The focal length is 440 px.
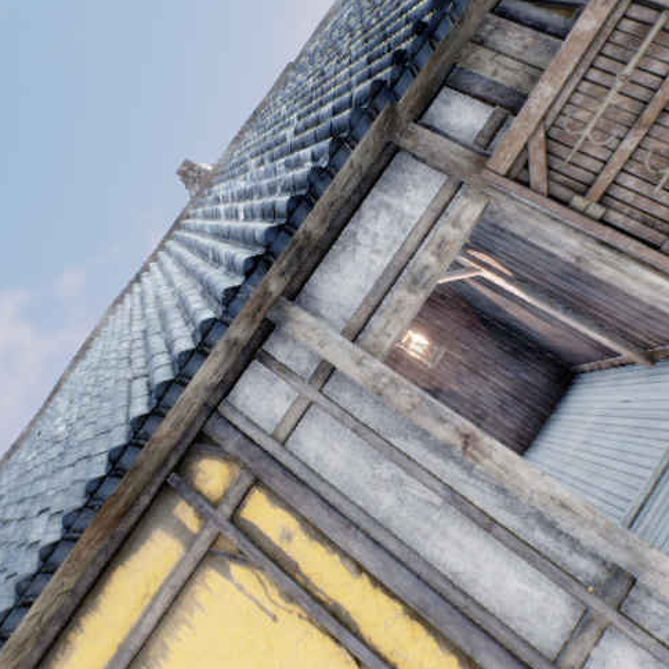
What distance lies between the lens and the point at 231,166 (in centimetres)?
541

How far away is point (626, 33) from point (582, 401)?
5147 millimetres

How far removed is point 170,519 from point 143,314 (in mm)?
2176

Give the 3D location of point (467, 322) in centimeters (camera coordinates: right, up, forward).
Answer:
(227, 23, 781)

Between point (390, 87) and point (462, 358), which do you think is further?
point (462, 358)

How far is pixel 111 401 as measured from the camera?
294cm

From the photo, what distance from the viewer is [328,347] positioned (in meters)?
2.64

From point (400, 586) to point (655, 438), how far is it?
310cm

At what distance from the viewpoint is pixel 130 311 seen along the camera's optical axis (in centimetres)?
497

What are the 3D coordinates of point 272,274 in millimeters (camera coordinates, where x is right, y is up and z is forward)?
(-339, 330, 2349)

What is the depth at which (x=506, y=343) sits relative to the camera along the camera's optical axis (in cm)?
767

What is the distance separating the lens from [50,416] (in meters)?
4.99

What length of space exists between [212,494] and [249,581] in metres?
0.52

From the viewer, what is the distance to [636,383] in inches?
206

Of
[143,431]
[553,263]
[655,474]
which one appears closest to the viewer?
[143,431]

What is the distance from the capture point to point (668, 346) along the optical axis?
4700 millimetres

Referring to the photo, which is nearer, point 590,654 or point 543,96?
point 590,654

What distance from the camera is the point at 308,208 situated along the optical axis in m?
2.25

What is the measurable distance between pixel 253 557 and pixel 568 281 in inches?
158

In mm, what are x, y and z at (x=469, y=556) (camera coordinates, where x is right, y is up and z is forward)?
(689, -1144, 2433)

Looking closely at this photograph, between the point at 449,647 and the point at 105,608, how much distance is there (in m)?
1.97

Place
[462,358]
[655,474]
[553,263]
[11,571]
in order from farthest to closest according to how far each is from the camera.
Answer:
[462,358]
[553,263]
[655,474]
[11,571]

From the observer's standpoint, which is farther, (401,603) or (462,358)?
(462,358)
